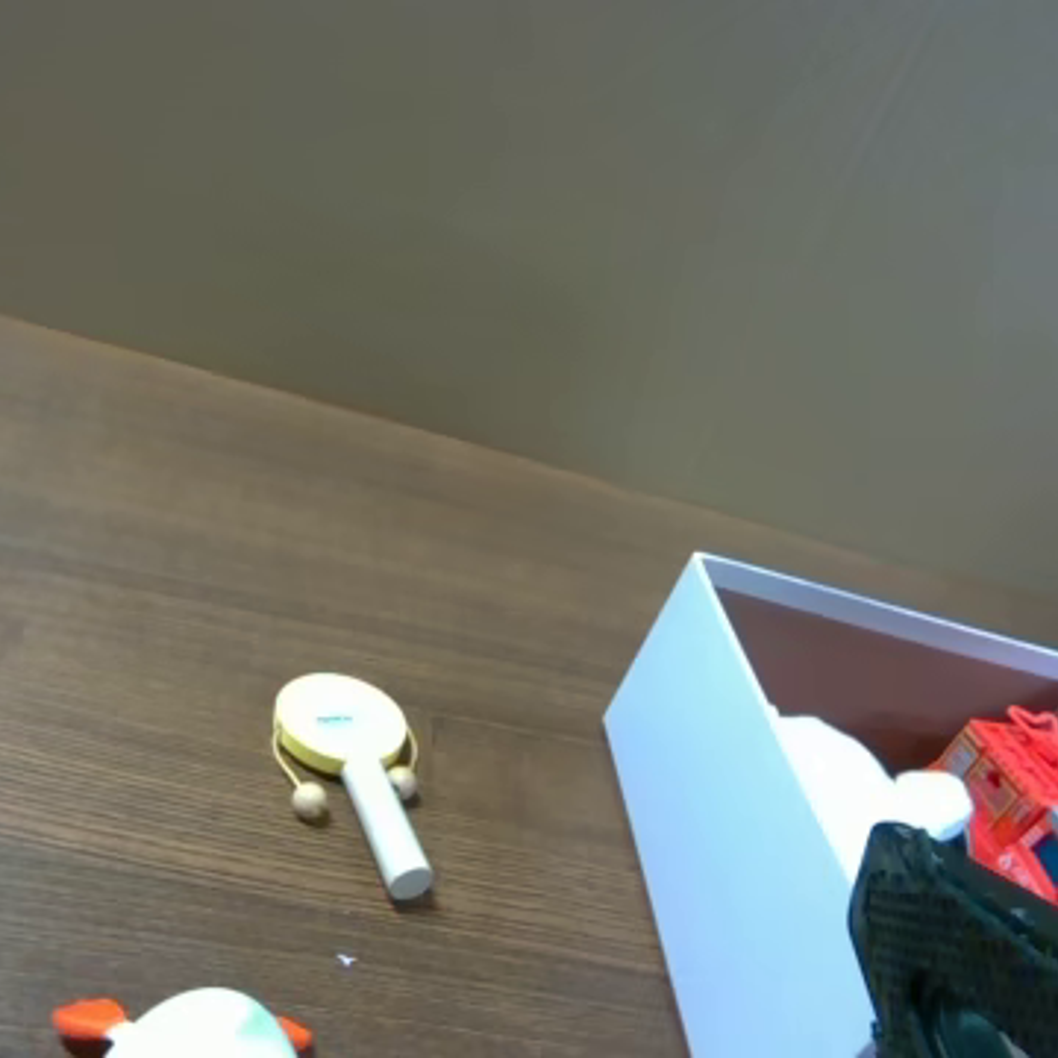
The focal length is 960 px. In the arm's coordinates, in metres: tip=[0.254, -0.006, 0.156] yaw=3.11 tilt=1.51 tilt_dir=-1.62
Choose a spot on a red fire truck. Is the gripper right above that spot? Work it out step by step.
Red fire truck: pixel (1056, 839)
Going straight down, the gripper lands: below the picture
Error right in the picture ≈ 0.277 m
Error up in the picture ≈ 0.173 m
Picture right, in the arm's axes = (cos(yaw), sin(yaw)) = (cos(3.11), sin(3.11)) = (-1.000, 0.032)
Picture up, in the arm's axes = (-sin(yaw), cos(yaw)) = (-0.032, -1.000)
Move = error right × picture right + error up × picture up = 0.277 × (-1.000, 0.032) + 0.173 × (-0.032, -1.000) = (-0.283, -0.164) m
New position = tip + move = (0.254, -0.006) + (-0.283, -0.164) = (-0.029, -0.170) m
Length of the move = √((-0.283)² + (-0.164)²) = 0.327 m
Lined up (within 0.02 m)? 0.327 ≥ 0.02, so no
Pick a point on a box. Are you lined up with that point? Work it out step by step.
Box: pixel (756, 606)
Going straight down, the gripper lands: below the picture
Error right in the picture ≈ 0.172 m
Error up in the picture ≈ 0.246 m
Picture right, in the arm's axes = (cos(yaw), sin(yaw)) = (cos(3.11), sin(3.11)) = (-1.000, 0.032)
Picture up, in the arm's axes = (-sin(yaw), cos(yaw)) = (-0.032, -1.000)
Move = error right × picture right + error up × picture up = 0.172 × (-1.000, 0.032) + 0.246 × (-0.032, -1.000) = (-0.180, -0.240) m
New position = tip + move = (0.254, -0.006) + (-0.180, -0.240) = (0.074, -0.246) m
Length of the move = √((-0.180)² + (-0.240)²) = 0.300 m
Lined up (within 0.02 m)? 0.300 ≥ 0.02, so no
